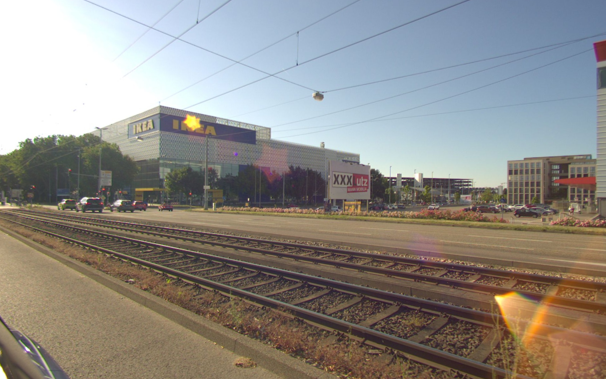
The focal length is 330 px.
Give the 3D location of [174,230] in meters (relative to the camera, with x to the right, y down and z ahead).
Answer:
(-6.39, 1.99, 16.61)

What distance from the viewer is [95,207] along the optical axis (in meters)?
37.0

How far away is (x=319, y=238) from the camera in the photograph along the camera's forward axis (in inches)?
467

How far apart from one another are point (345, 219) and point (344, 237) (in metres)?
15.0

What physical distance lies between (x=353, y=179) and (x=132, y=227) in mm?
26033

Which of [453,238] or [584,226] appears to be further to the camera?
[584,226]

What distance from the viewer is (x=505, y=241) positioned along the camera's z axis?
12.4 m

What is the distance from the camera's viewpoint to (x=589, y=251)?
32.6 ft

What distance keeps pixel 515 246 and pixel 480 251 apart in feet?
6.70

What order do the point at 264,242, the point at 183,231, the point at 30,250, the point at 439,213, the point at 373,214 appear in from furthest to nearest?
the point at 373,214
the point at 439,213
the point at 183,231
the point at 264,242
the point at 30,250

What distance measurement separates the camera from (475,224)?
70.5 ft

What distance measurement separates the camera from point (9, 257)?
8277mm

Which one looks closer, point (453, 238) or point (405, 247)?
point (405, 247)

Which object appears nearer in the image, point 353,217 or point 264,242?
point 264,242

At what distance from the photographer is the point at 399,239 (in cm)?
1268

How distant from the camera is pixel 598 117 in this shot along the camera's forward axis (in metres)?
53.2

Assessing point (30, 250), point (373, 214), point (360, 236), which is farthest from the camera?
point (373, 214)

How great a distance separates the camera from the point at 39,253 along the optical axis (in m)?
8.77

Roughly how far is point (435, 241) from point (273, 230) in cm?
776

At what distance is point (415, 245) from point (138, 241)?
973 cm

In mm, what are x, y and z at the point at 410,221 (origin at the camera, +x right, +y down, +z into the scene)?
(7948, 2287, 24647)

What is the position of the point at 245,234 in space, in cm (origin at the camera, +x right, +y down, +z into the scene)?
(-253, 193, 1461)

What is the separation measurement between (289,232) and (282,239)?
7.91 ft
